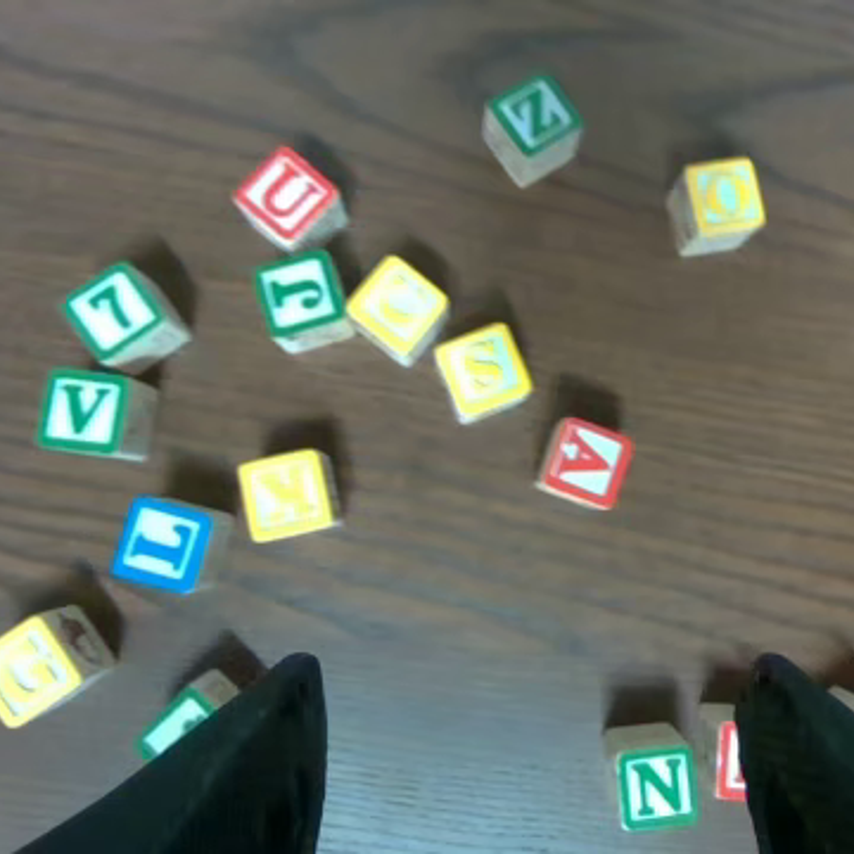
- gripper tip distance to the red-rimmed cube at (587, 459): 210 millimeters
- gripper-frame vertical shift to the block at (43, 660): down: 126 millimeters
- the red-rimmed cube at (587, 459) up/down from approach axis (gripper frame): down: 72 millimeters
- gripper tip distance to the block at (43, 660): 257 millimeters
